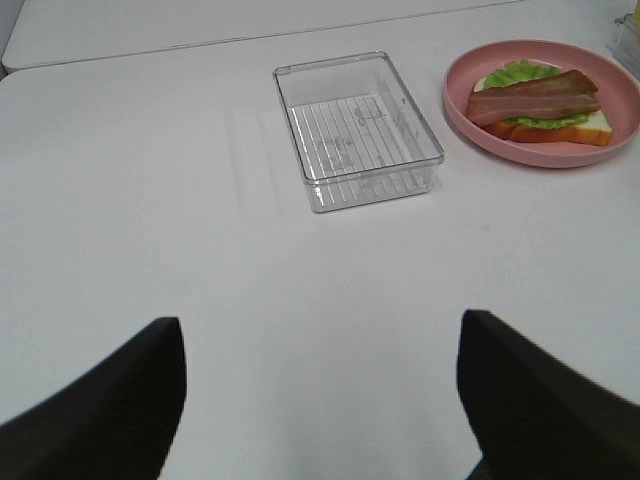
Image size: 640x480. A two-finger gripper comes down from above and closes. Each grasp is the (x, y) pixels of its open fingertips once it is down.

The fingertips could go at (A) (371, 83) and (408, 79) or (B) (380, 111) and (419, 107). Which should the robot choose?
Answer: B

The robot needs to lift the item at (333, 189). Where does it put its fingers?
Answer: [[383, 122], [427, 116]]

